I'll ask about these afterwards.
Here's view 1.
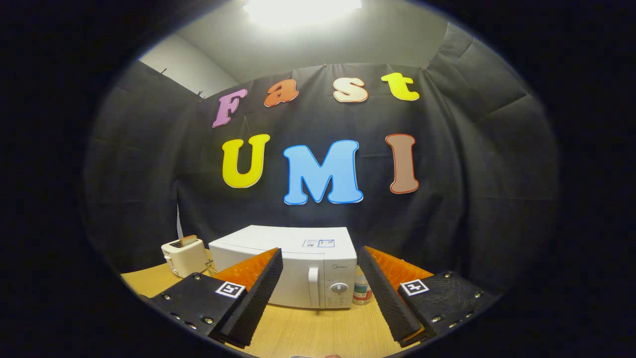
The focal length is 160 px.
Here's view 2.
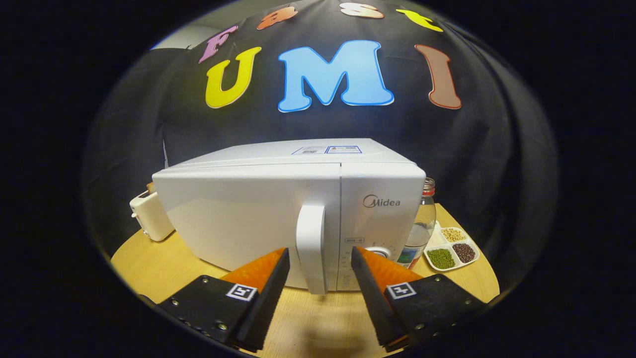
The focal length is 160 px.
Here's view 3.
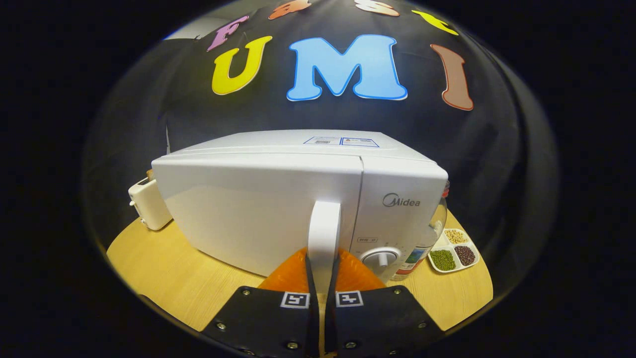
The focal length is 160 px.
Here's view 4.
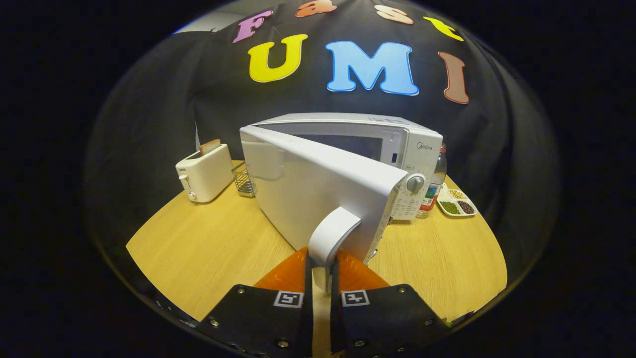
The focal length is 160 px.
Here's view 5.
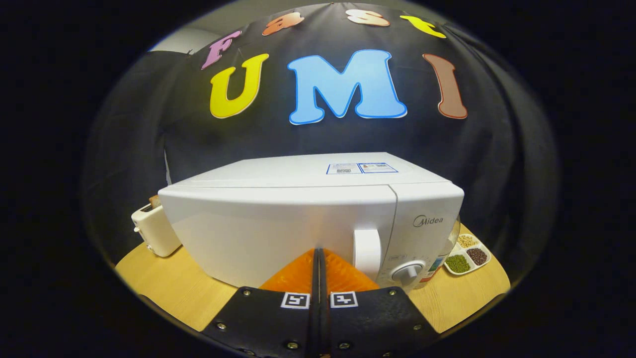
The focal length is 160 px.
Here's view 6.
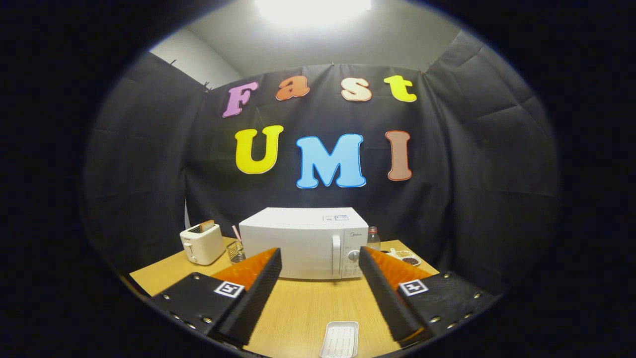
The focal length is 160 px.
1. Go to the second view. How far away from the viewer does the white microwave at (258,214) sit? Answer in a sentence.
The depth of the white microwave at (258,214) is 5.6 inches.
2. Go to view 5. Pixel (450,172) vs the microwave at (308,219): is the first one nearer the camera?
no
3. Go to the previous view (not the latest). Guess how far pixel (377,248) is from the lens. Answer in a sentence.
In camera coordinates, pixel (377,248) has a depth of 4.2 inches.
